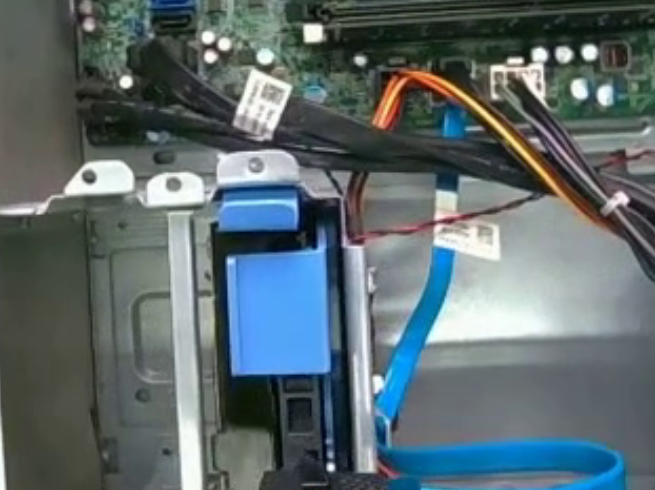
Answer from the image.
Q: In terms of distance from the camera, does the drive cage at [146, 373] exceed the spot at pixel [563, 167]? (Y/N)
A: Y
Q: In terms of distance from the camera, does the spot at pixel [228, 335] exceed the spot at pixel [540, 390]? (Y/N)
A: N
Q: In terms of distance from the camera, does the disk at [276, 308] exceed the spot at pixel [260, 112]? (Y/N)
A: N
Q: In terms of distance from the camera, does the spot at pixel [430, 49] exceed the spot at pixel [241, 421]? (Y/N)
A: Y
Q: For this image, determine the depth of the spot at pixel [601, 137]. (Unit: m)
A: 0.321 meters
